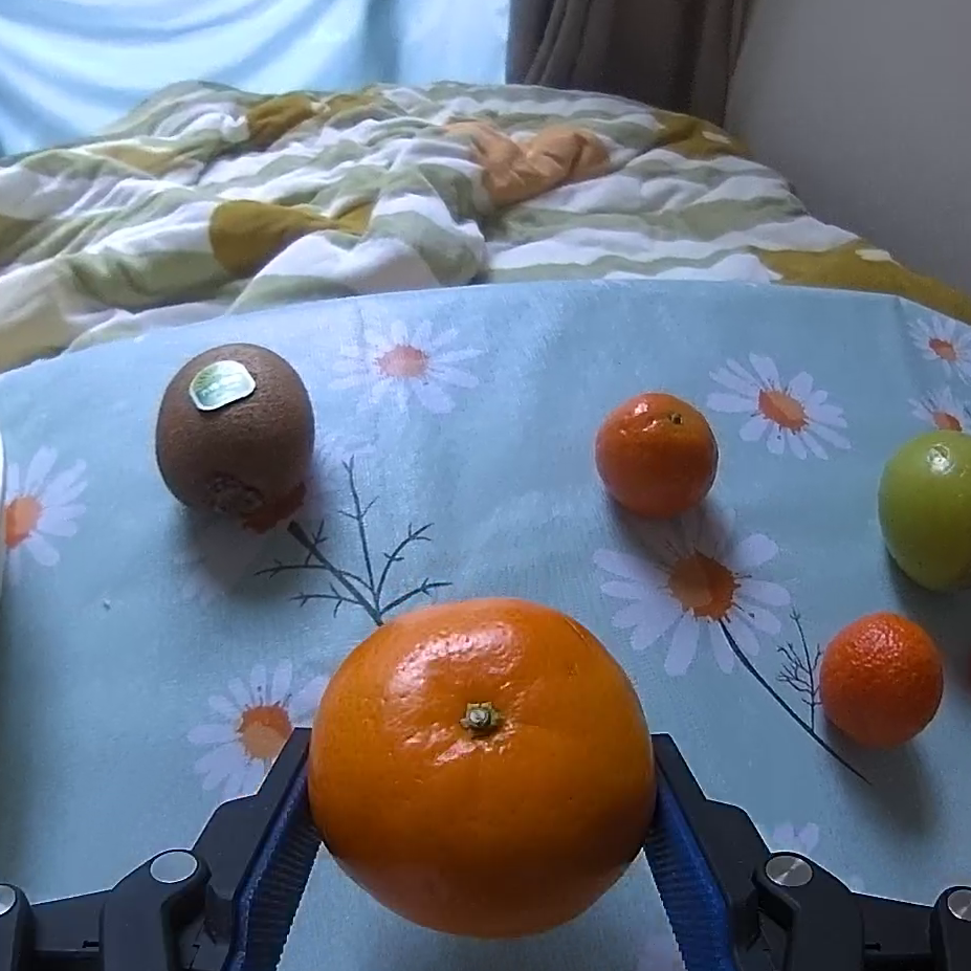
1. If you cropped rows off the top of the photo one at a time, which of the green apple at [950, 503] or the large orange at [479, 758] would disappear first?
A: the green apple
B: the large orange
A
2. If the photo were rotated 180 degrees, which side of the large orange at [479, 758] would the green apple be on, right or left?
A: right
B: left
B
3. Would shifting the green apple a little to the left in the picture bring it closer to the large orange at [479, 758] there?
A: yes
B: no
A
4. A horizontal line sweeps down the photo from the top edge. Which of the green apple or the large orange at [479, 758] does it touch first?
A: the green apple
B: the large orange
A
